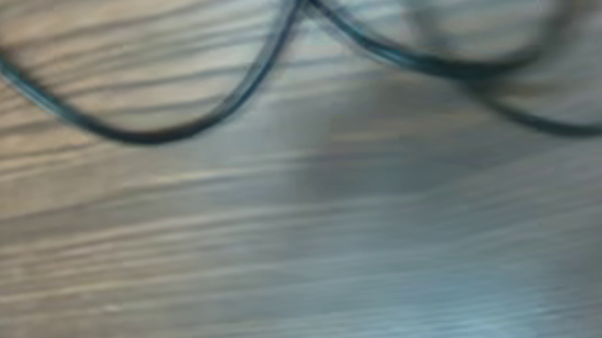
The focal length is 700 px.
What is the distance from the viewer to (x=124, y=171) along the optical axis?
25.8cm

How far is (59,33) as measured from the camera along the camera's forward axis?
250 millimetres

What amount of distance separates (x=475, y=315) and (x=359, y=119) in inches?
3.11

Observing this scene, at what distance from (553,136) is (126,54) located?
0.147m

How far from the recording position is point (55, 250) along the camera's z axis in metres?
0.272

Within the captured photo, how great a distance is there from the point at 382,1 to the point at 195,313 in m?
0.134

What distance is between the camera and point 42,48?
253 mm

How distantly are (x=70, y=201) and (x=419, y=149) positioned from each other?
133 millimetres

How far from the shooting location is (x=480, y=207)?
0.237 meters

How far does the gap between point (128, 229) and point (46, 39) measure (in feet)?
0.253

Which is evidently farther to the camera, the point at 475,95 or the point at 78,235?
the point at 78,235

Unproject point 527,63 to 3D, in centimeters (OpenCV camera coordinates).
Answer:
(7.1, -3.3, 22.4)

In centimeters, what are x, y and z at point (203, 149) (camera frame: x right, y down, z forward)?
(-3.5, -0.7, 25.0)

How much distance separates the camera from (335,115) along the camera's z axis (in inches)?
9.40

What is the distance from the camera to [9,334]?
0.935ft

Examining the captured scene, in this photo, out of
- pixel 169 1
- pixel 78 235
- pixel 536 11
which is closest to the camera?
pixel 536 11

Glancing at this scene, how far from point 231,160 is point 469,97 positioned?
0.275 ft

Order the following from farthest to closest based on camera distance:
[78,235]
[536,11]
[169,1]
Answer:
1. [78,235]
2. [169,1]
3. [536,11]

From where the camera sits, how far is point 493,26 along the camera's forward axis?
0.223 meters

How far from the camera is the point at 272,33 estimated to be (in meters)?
0.236

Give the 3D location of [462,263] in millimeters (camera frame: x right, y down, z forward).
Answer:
(54, 32, 243)

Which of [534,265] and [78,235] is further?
[78,235]
